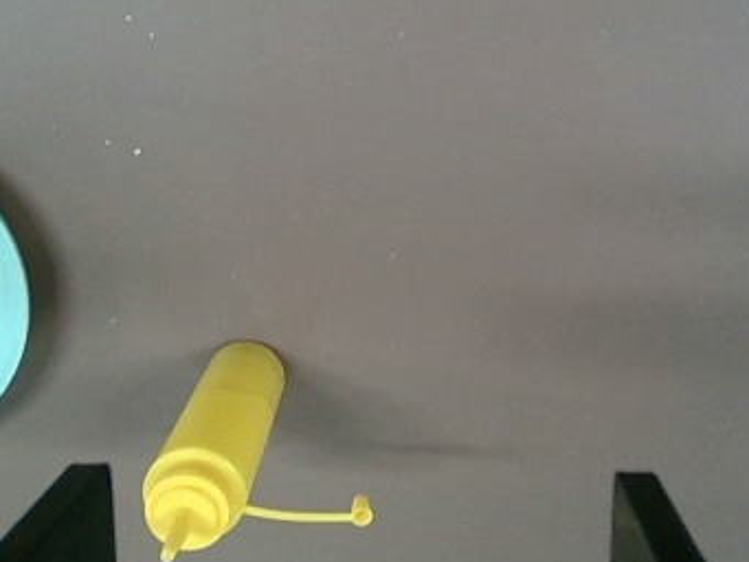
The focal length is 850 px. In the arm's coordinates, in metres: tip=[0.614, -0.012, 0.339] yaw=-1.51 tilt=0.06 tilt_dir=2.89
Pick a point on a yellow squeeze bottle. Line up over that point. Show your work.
Yellow squeeze bottle: at (198, 479)
Going straight down, the gripper lands at: (413, 181)
Gap right in the image ≈ -0.095 m
Gap up in the image ≈ -0.112 m
Image right, in the arm's axes = (cos(yaw), sin(yaw)) = (cos(-1.51), sin(-1.51)) = (0.061, -0.998)
Image up, in the arm's axes = (-sin(yaw), cos(yaw)) = (0.998, 0.061)
Move = gap right · image right + gap up · image up = -0.095 · (0.061, -0.998) + (-0.112) · (0.998, 0.061) = (-0.118, 0.088) m
Target = tip + move = (0.614, -0.012) + (-0.118, 0.088) = (0.496, 0.076) m
Length of the move = √((-0.118)² + 0.088²) = 0.147 m
Lined up before moving (within 0.02 m)? 0.147 ≥ 0.02, so no
